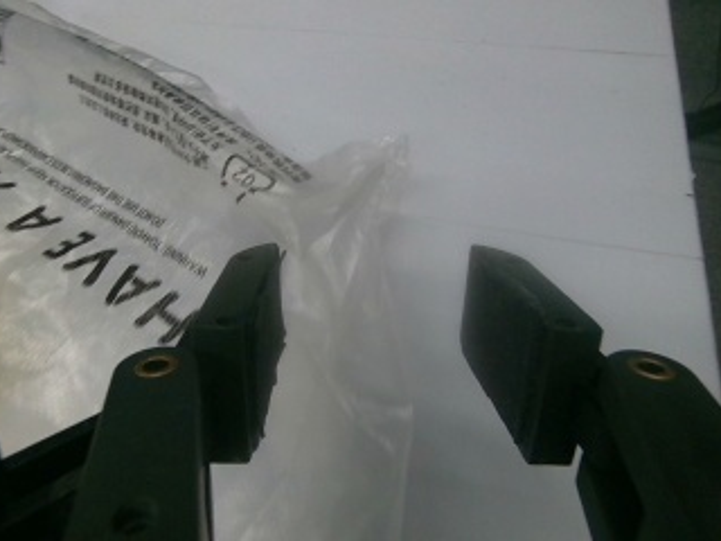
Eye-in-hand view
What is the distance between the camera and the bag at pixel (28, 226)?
roughly 165 mm
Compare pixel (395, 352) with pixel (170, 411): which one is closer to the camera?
pixel (170, 411)
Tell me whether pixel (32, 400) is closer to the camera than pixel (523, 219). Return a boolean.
true
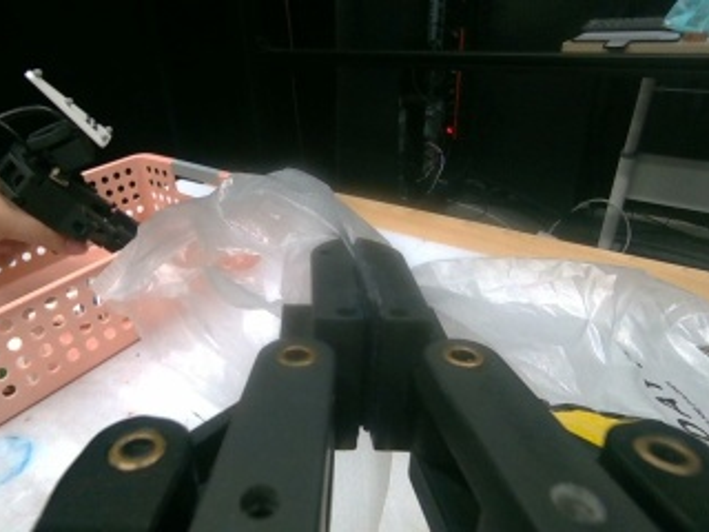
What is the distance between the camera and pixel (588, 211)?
roughly 1758 mm
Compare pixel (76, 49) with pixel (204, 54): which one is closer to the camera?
pixel (76, 49)
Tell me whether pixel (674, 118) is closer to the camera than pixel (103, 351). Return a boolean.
false
